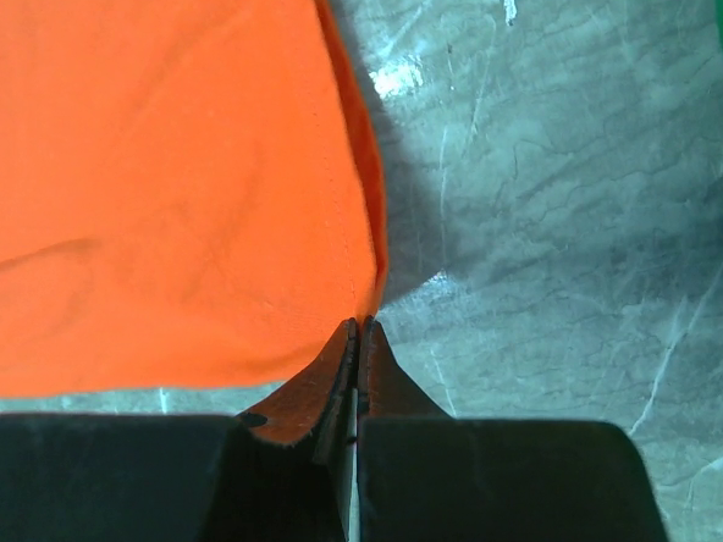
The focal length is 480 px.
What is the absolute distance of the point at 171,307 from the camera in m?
0.233

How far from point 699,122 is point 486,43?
0.222 ft

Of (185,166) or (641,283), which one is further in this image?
(185,166)

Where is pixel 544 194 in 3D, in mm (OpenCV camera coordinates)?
(62, -26, 159)

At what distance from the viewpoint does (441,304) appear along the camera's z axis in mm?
187

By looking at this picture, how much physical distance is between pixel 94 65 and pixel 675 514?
30.0cm

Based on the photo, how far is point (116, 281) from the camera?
0.242 metres

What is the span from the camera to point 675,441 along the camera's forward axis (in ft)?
0.560

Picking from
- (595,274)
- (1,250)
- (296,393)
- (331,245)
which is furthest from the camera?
(1,250)

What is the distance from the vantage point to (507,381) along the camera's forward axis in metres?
0.188

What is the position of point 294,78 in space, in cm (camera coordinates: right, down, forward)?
(-2.4, -7.0, 17.5)

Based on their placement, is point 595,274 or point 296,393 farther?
point 595,274

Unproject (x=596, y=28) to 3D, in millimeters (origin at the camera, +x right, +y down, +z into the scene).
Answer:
(70, -72, 138)

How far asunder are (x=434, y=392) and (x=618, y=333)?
0.076 meters

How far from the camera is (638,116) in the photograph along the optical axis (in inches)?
5.57

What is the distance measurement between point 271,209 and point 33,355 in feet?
0.636

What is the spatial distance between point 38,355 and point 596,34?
32.0 centimetres

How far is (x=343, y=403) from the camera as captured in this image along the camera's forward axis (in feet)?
0.284

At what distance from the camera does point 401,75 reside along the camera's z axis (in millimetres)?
164

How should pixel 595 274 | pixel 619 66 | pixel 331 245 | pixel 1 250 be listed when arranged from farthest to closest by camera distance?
pixel 1 250, pixel 331 245, pixel 595 274, pixel 619 66

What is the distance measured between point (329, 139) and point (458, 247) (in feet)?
0.204

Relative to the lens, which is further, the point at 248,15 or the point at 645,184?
the point at 248,15

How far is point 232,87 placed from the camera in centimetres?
18.6
